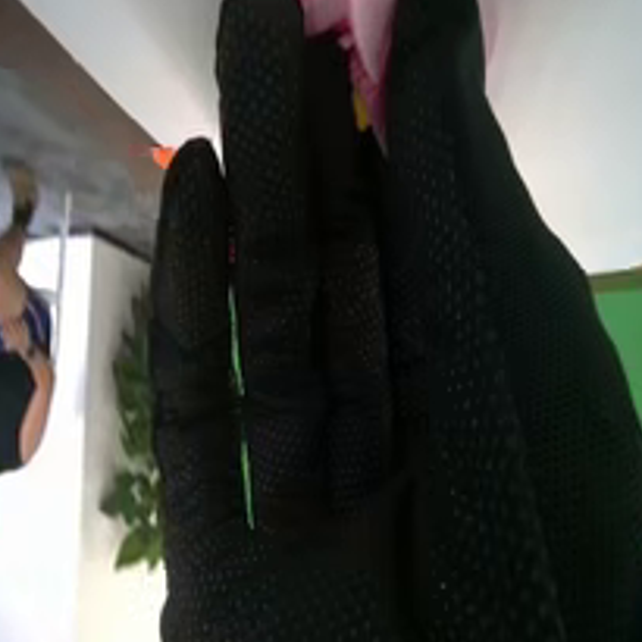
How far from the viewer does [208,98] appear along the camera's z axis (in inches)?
5.03

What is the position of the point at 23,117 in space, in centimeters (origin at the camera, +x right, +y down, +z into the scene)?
(-139.1, -53.7, 168.5)

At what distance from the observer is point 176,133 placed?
0.466 feet

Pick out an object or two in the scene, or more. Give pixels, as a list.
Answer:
- green stem (236, 346)
- pink flower (355, 4)

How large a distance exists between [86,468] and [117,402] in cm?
32.0

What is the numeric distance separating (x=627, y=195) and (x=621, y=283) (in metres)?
0.18

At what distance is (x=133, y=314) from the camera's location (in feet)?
9.27

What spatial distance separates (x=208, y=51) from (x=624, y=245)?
0.960ft

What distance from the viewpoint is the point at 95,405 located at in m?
2.54

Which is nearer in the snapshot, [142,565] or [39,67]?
[39,67]

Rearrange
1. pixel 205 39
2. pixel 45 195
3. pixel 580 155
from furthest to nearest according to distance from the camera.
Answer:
pixel 45 195, pixel 580 155, pixel 205 39

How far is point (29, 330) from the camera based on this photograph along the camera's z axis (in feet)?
6.58

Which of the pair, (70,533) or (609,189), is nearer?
(609,189)

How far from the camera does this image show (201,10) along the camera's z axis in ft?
0.33

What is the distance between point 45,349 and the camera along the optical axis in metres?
2.16

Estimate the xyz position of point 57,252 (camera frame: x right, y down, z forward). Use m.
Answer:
(-1.891, -0.280, 2.583)

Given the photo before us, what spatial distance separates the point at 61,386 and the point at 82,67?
9.779 ft

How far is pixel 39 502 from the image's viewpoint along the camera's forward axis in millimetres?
2462
